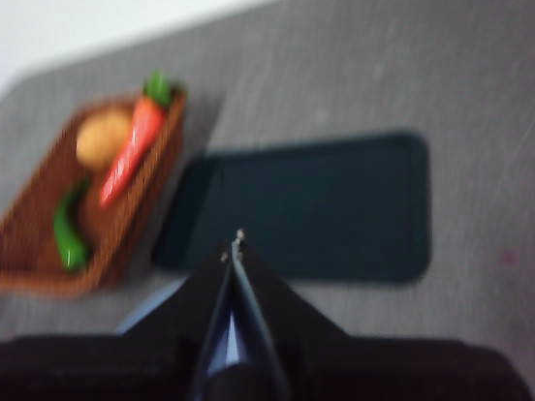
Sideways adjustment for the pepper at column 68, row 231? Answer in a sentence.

I need to move sideways to line up with the pepper at column 68, row 231, and the move is 18.7 cm left.

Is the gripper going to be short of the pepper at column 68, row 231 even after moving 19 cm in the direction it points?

Yes

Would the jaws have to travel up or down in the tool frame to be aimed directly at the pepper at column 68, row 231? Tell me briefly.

Move the gripper down.

